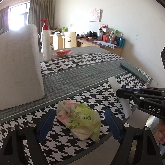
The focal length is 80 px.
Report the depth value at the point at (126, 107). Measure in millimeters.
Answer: Along the camera's viewing axis, the point at (126, 107) is 141mm out.
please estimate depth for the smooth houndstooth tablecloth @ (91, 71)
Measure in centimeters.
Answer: The range from the camera to the smooth houndstooth tablecloth @ (91, 71) is 28.7cm.
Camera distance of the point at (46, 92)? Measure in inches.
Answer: The point at (46, 92) appears at a camera distance of 7.3in.
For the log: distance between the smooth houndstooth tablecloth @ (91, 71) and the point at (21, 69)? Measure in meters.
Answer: The smooth houndstooth tablecloth @ (91, 71) and the point at (21, 69) sit about 0.230m from each other.
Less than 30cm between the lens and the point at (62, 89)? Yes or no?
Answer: Yes.
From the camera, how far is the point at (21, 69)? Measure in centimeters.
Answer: From the viewpoint of this photo, the point at (21, 69) is 10.2cm away.
